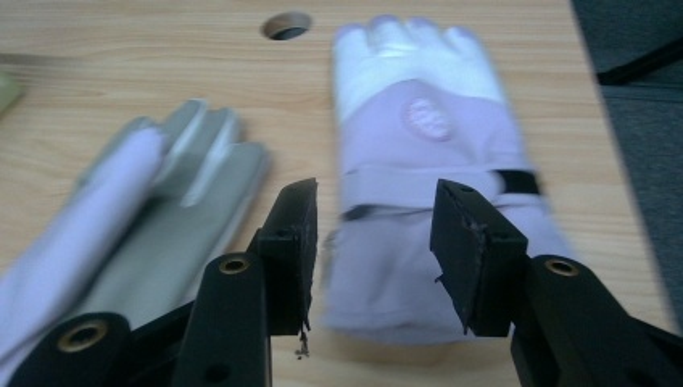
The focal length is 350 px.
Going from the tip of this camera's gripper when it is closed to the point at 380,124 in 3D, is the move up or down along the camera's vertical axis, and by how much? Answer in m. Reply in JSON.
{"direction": "up", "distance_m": 0.046}

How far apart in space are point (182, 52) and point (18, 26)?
21.9cm

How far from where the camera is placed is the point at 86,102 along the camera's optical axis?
0.973 ft

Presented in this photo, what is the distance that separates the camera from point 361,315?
0.146 meters

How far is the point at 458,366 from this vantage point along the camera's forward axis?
15.6 centimetres

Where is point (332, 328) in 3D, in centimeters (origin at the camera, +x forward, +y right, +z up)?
(15.1, -0.3, -5.8)

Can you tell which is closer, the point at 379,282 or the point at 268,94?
the point at 379,282

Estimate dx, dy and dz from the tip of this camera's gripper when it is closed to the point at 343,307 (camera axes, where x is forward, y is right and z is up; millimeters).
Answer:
(39, -7, -40)

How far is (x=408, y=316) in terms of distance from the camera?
14.0 centimetres

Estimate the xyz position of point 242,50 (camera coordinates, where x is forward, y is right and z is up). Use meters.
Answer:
(0.317, -0.089, 0.131)

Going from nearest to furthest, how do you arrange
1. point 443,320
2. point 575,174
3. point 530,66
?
1. point 443,320
2. point 575,174
3. point 530,66

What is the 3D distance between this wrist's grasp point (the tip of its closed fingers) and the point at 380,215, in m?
0.053

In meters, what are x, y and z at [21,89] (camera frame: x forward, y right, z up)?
(0.308, -0.282, 0.093)

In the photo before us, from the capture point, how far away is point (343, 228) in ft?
0.560

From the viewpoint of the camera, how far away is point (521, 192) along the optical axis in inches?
6.73

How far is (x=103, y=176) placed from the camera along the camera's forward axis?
175mm

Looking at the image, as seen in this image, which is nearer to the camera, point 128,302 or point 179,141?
point 128,302

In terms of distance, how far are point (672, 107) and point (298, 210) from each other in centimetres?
130.5

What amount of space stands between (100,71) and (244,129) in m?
0.176

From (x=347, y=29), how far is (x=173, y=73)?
0.524 ft

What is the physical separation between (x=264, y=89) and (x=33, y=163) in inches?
7.16

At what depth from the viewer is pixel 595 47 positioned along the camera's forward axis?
1.119 meters

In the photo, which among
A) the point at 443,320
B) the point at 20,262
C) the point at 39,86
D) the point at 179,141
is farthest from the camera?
the point at 39,86

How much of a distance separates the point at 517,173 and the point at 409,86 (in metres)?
0.078

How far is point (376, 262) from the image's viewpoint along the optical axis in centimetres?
15.3

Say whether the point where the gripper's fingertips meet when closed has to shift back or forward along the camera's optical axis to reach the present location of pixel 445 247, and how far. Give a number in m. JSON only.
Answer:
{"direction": "back", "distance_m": 0.018}

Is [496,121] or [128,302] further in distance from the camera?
[496,121]
